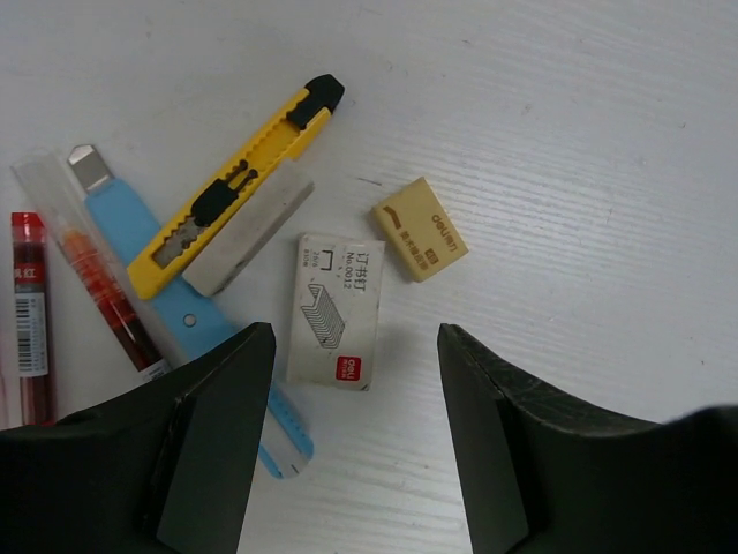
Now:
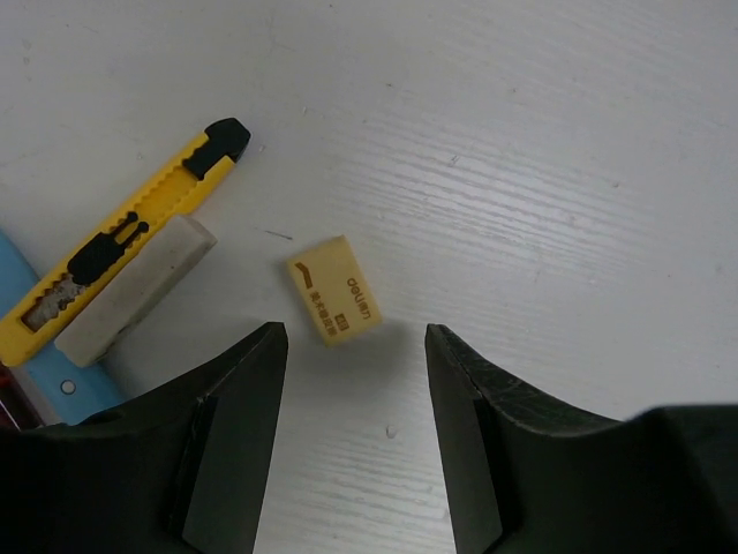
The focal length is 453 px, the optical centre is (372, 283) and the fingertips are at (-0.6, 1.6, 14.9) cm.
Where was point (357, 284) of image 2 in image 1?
[441, 219]
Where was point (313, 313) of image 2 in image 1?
[403, 251]
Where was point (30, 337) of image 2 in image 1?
[160, 272]
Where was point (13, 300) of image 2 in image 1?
[143, 242]
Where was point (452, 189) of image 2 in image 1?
[527, 136]
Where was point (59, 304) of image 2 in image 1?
[182, 244]
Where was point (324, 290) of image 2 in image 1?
[412, 228]
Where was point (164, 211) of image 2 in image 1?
[271, 159]
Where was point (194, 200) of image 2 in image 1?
[298, 148]
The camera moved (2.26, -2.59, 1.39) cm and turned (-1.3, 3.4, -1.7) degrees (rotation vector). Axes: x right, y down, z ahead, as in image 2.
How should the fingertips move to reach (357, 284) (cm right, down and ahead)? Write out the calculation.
Same point in image 1: (441, 219)
Lens distortion: small
With the camera's turn undone = (441, 219) rotated by (1.3, -3.4, 1.7) degrees = (416, 211)
Disparity in y = 211 - 284 = -73 px
Pixels from centre = 211 - 283 = -72 px
Depth = (focal length * move down - pixels from centre * move ahead) / disparity = (453 * (-2.59) - (-72) * 1.39) / (-73) = (-1173.27 - (-100.08)) / (-73) = -1073.19 / (-73) = 14.7 cm
Right of the camera = (x - centre x) * depth / focal length = (357 - 372) * 14.7 / 453 = -0.5 cm
Down from the camera = (y - centre y) * depth / focal length = (284 - 283) * 14.7 / 453 = 0.0 cm
From the fingertips = (right, down, depth) - fingertips = (-0.5, 0.0, 14.7) - (-0.6, 1.6, 14.9) = (0.1, -1.6, -0.2) cm
Is that point where the fingertips would close? maybe
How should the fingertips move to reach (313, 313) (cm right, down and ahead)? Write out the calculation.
Same point in image 1: (403, 251)
Lens distortion: small
With the camera's turn undone = (403, 251) rotated by (1.3, -3.4, 1.7) degrees = (377, 241)
Disparity in y = 241 - 313 = -72 px
Pixels from centre = 241 - 283 = -42 px
Depth = (focal length * move down - pixels from centre * move ahead) / disparity = (453 * (-2.59) - (-42) * 1.39) / (-72) = (-1173.27 - (-58.38)) / (-72) = -1114.89 / (-72) = 15.5 cm
Right of the camera = (x - centre x) * depth / focal length = (313 - 372) * 15.5 / 453 = -2.0 cm
Down from the camera = (y - centre y) * depth / focal length = (313 - 283) * 15.5 / 453 = 1.0 cm
From the fingertips = (right, down, depth) - fingertips = (-2.0, 1.0, 15.5) - (-0.6, 1.6, 14.9) = (-1.4, -0.6, 0.6) cm
Is that point where the fingertips would close? maybe
